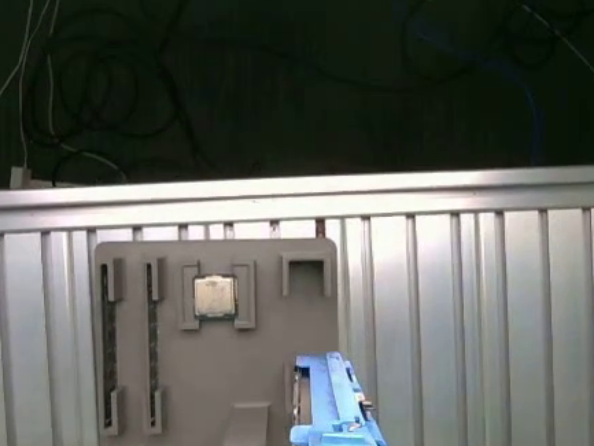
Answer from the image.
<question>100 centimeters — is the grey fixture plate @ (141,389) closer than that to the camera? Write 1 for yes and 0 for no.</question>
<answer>1</answer>
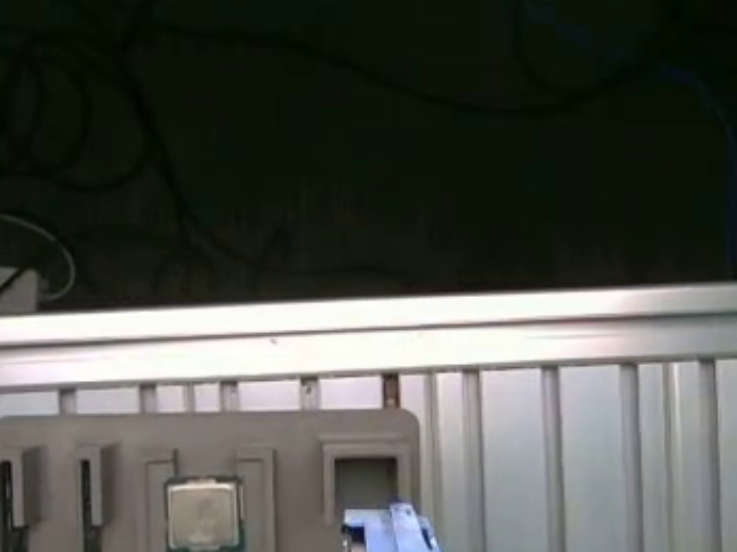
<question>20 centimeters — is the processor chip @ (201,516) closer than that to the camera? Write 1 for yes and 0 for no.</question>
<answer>0</answer>
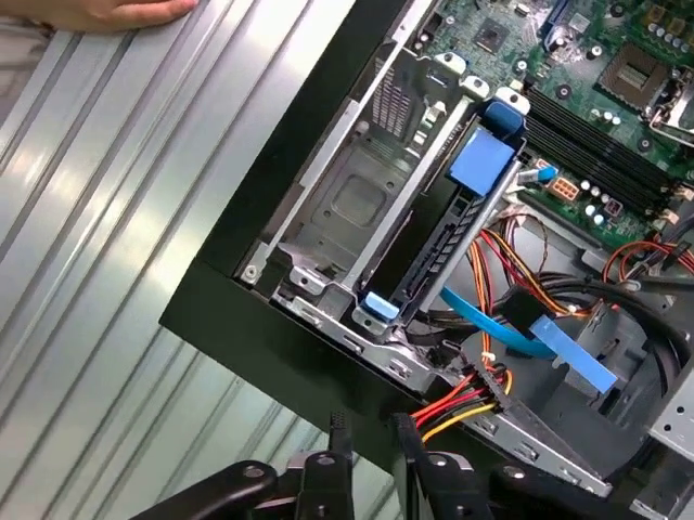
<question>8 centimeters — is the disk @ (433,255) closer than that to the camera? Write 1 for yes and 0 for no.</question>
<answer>0</answer>
